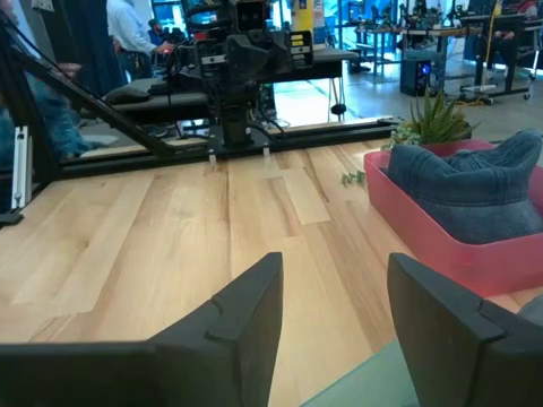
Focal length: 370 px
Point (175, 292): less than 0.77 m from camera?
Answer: Yes.
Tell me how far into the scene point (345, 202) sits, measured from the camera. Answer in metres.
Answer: 0.522 m.
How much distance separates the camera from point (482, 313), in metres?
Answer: 0.064 m.
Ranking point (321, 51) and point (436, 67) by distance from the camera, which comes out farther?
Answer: Point (436, 67).
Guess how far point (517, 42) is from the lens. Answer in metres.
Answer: 3.681 m.
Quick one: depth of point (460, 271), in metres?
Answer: 0.312 m.
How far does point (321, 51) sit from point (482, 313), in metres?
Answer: 1.091 m.
